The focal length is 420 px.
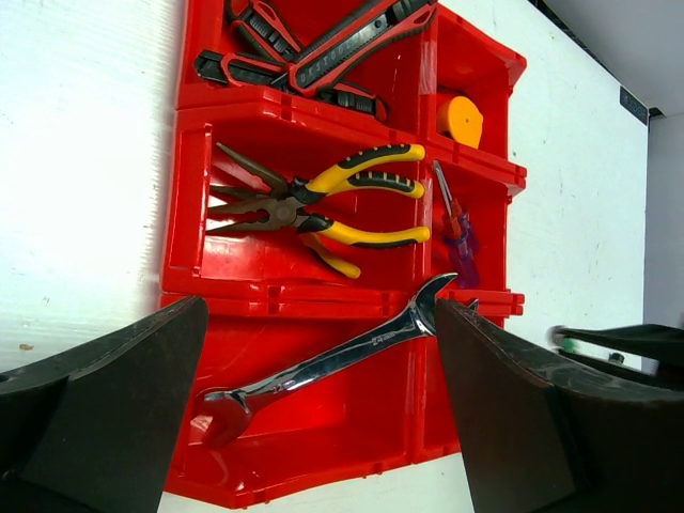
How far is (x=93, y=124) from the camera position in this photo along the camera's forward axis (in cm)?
27.5

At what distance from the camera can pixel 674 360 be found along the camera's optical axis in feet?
0.895

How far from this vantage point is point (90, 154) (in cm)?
27.4

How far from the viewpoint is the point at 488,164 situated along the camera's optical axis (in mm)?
366

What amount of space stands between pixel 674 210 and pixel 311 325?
0.776 metres

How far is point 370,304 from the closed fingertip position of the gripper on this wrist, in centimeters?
15.0

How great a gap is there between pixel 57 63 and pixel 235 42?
0.123 m

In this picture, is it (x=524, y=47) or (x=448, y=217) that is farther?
(x=524, y=47)

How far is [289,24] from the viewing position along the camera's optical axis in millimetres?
343

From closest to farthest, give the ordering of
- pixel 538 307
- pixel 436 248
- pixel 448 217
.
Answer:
pixel 448 217 → pixel 436 248 → pixel 538 307

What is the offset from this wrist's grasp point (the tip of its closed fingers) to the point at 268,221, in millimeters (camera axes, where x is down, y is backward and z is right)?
(-45, -152, -41)

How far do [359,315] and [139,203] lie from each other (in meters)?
0.171

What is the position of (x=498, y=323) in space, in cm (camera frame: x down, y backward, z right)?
(6.4, -42.6, 16.7)

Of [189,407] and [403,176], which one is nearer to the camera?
[189,407]

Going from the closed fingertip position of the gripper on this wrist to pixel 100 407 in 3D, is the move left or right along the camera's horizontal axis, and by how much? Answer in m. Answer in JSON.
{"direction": "left", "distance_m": 0.043}

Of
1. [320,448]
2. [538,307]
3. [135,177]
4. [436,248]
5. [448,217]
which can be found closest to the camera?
[135,177]

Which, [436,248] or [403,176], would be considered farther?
[436,248]

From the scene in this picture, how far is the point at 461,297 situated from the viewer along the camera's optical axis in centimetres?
33.8

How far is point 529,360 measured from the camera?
8.8 cm

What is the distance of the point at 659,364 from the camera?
1.014 ft

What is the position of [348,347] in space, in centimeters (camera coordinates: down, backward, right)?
(6.2, -29.8, 1.1)

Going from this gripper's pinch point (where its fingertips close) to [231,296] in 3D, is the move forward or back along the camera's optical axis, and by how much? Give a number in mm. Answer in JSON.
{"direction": "forward", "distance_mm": 102}

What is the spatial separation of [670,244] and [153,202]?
0.877m

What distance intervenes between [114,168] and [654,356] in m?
0.385

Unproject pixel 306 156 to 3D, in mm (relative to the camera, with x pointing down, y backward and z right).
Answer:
(-76, -308, -20)

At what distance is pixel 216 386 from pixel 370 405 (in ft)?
0.406

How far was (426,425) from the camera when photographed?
14.31 inches
